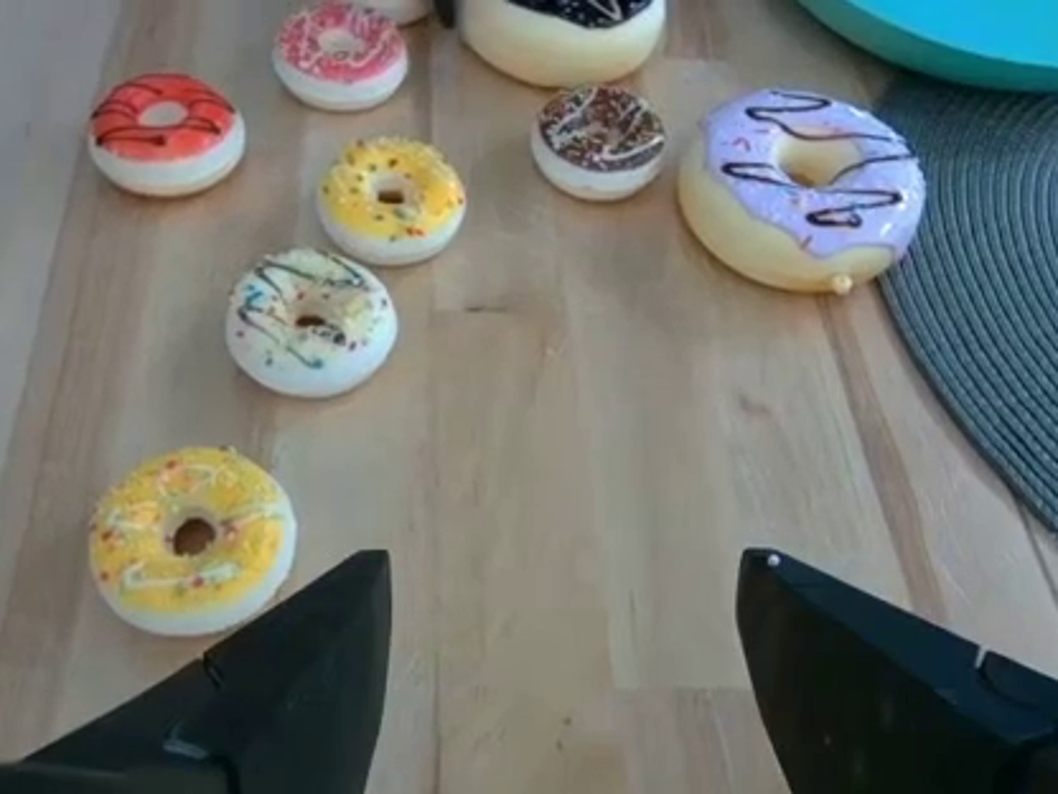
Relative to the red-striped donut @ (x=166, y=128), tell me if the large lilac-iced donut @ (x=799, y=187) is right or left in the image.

right

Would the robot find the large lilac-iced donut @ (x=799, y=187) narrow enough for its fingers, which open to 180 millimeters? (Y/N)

Y

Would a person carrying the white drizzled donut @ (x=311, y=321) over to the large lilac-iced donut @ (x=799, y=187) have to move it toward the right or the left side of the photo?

right

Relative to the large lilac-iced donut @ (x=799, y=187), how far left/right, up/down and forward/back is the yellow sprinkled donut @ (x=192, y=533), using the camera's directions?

left by 177 millimeters, then down by 108 millimeters, then back by 64 millimeters

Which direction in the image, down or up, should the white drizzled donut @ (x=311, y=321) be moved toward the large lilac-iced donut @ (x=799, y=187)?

up

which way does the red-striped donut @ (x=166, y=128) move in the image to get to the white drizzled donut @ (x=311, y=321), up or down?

down

